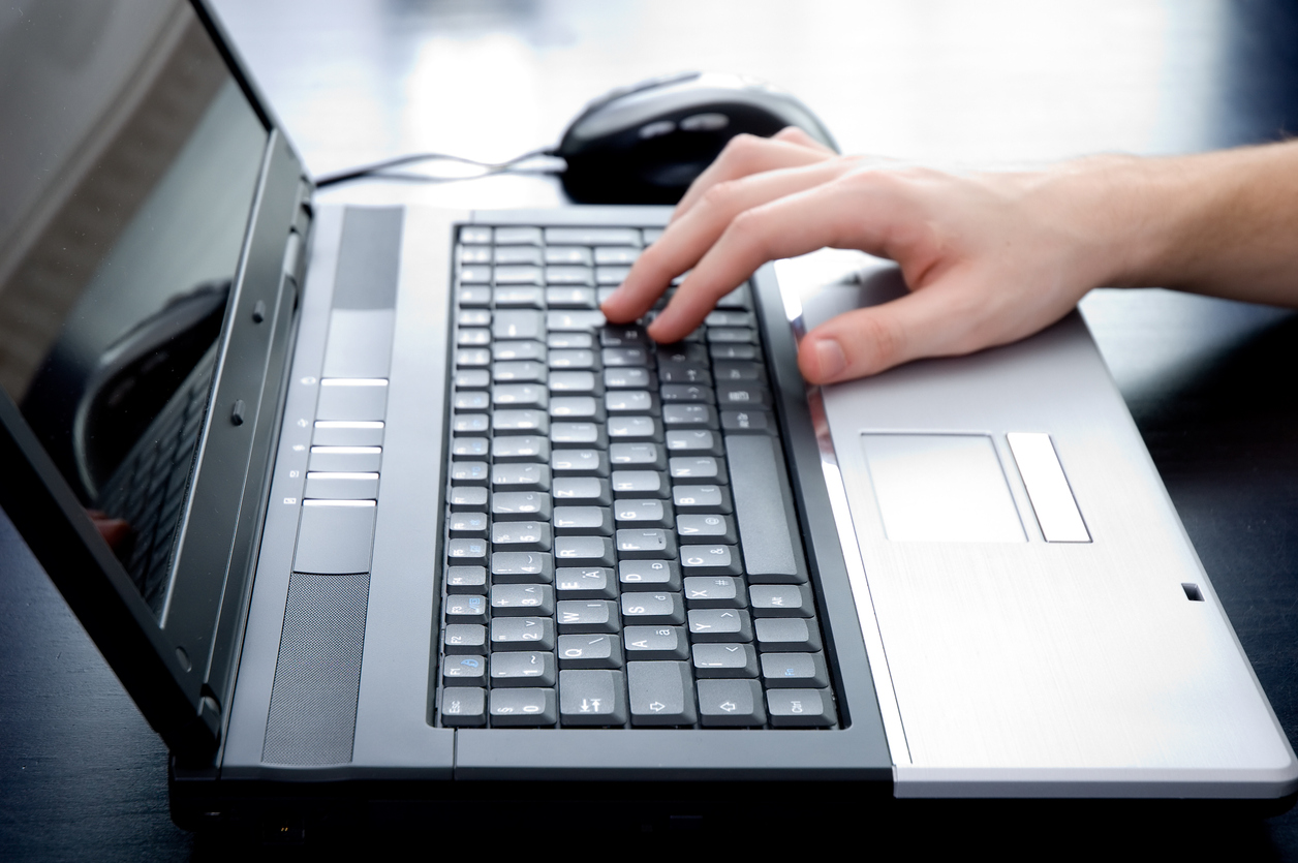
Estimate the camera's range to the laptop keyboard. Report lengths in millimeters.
621mm
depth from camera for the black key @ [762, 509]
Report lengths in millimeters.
623mm
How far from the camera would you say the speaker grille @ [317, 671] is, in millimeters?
557mm
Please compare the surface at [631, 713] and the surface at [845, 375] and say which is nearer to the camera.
The surface at [631, 713]
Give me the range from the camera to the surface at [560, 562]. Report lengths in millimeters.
596mm
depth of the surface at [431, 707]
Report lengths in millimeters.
549mm
